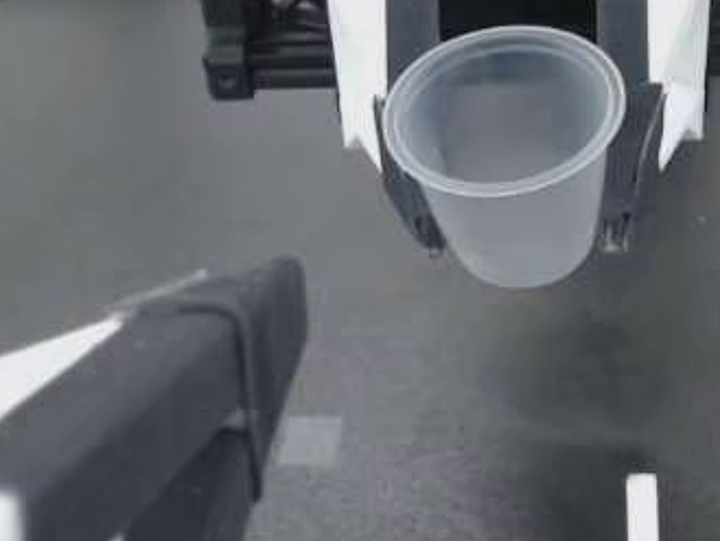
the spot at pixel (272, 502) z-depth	17 inches
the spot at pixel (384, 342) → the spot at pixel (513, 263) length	10 inches
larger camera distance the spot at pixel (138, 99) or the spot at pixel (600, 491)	the spot at pixel (138, 99)
